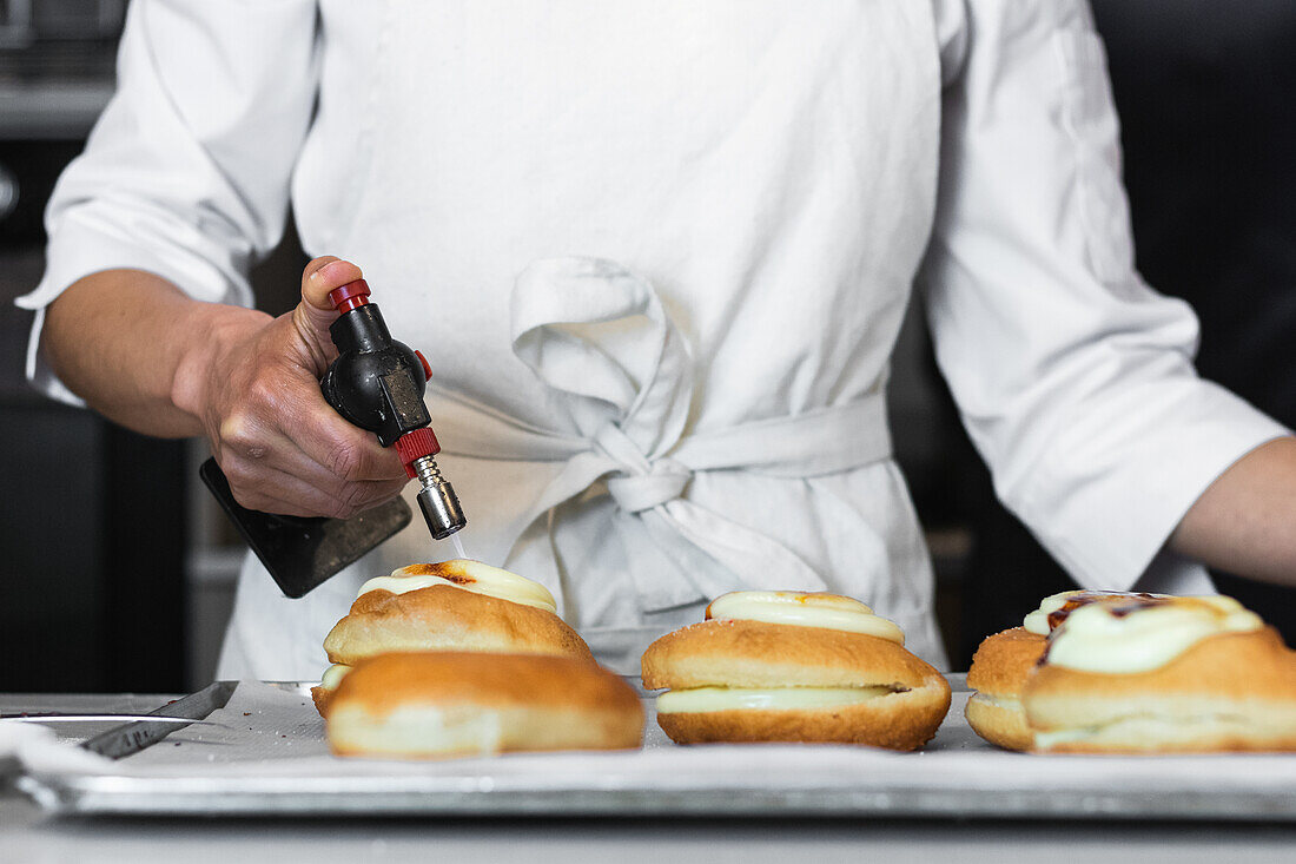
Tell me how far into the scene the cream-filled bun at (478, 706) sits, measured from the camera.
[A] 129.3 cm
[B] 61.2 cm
B

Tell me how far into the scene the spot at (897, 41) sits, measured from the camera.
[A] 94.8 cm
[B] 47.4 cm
A

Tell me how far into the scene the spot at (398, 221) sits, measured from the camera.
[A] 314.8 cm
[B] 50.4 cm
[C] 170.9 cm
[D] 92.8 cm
D

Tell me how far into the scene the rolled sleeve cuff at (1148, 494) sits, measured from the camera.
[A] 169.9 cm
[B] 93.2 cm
B

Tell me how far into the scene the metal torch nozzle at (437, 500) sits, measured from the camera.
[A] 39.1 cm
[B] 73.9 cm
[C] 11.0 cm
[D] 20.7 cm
B

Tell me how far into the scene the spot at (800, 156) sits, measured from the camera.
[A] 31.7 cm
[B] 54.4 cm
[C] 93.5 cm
C

